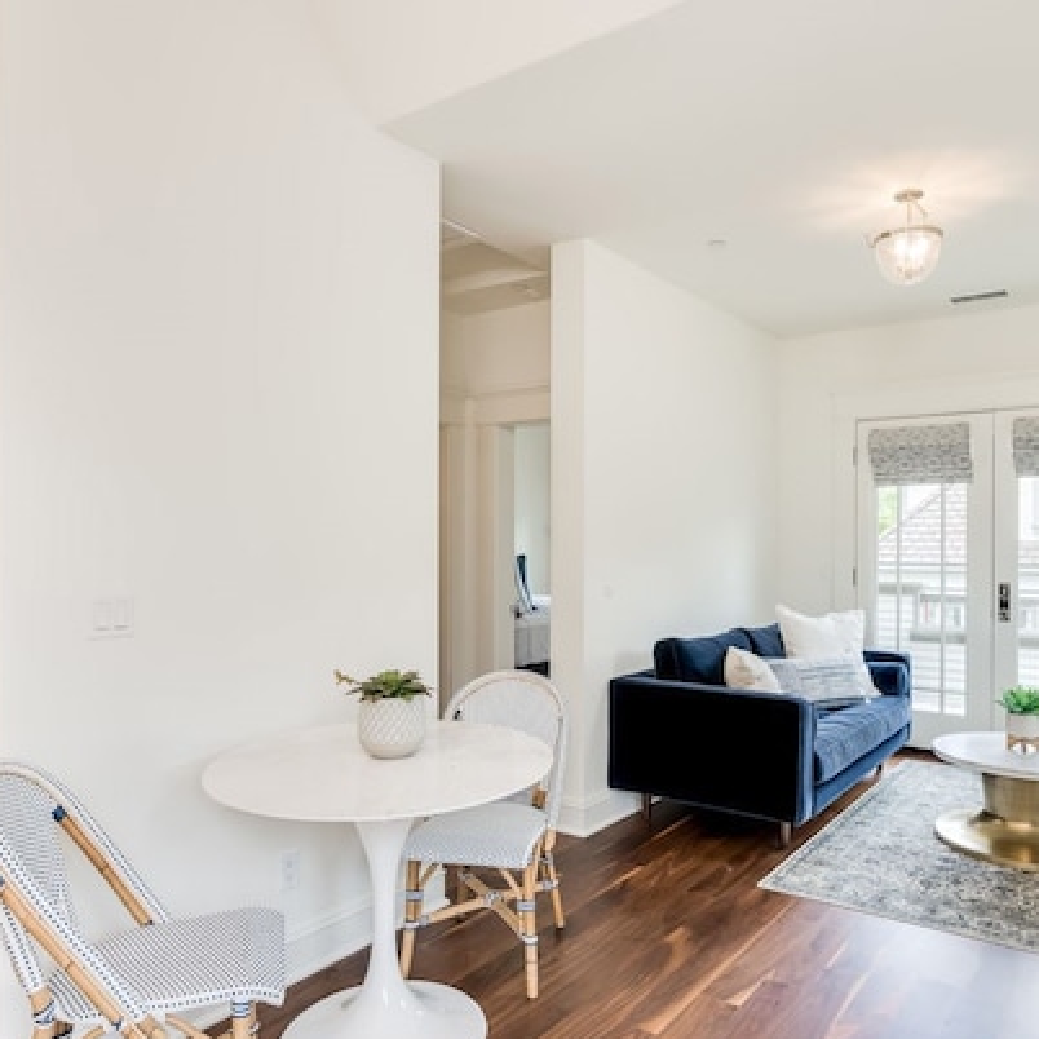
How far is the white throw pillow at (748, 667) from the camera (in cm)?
400.8
